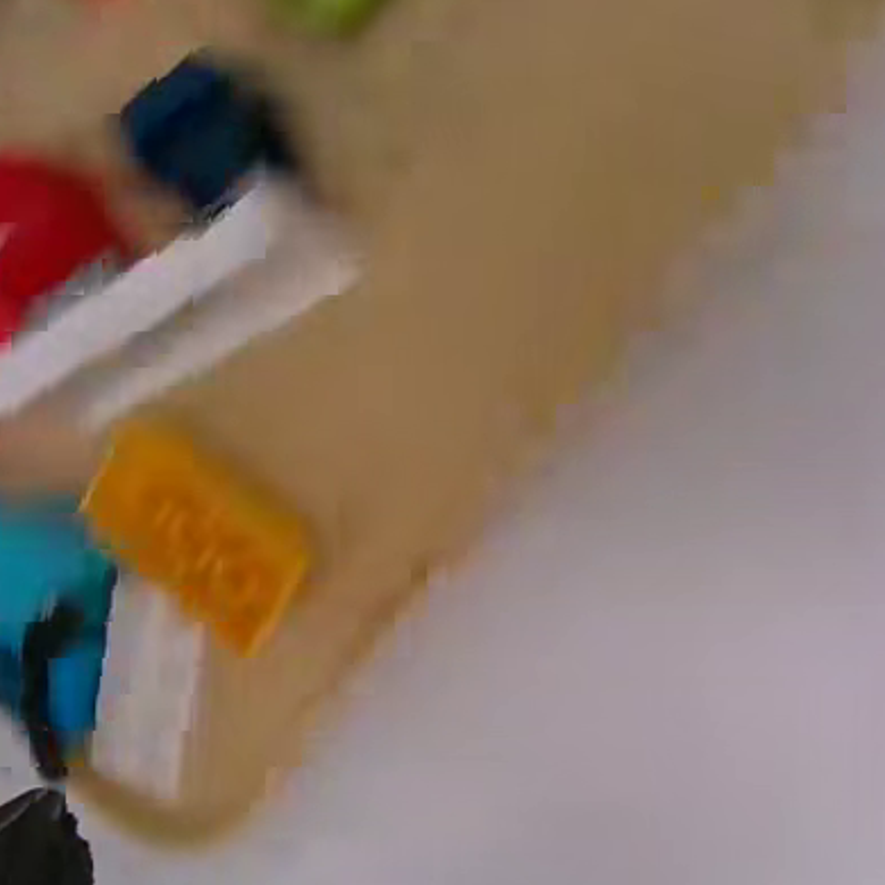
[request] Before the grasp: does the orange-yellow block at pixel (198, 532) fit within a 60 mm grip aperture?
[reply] Yes
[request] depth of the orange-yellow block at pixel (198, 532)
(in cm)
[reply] 24.7
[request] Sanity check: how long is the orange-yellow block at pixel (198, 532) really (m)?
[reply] 0.069
